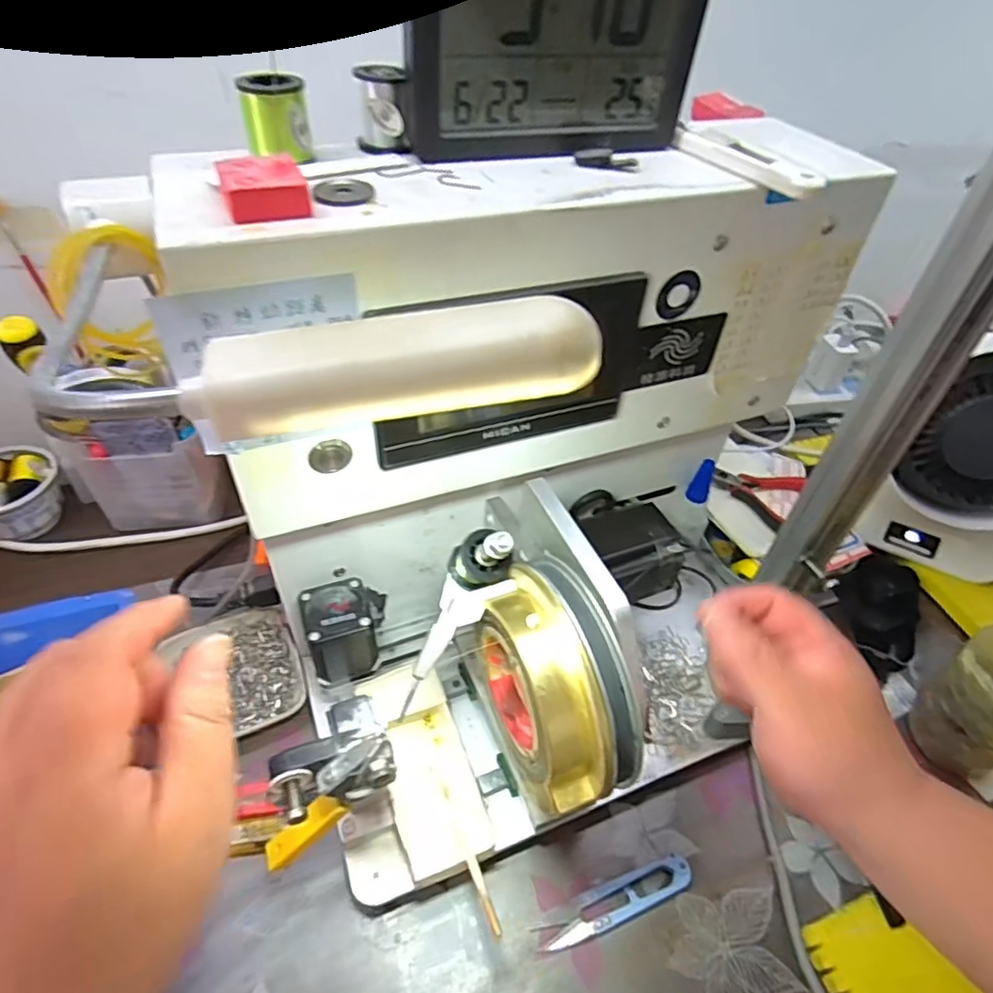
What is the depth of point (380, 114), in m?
0.269
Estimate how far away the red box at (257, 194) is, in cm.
23.1
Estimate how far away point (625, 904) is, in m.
0.371
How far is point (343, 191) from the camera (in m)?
0.245
